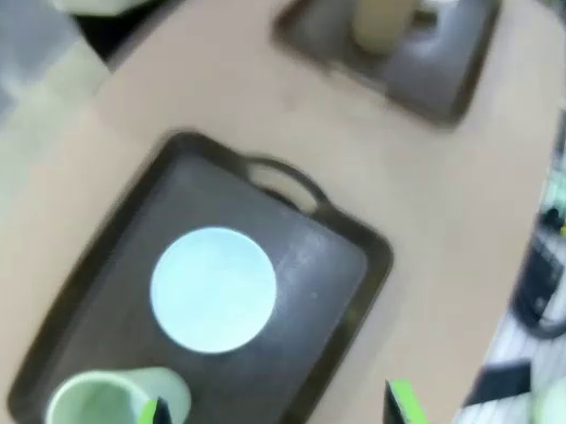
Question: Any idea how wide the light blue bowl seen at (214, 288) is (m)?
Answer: about 0.116 m

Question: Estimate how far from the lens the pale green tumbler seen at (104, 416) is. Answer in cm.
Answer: about 31.2 cm

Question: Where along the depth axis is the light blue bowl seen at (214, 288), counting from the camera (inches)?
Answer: about 13.9 in

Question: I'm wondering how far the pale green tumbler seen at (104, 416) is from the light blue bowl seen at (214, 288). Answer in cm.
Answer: about 15.4 cm

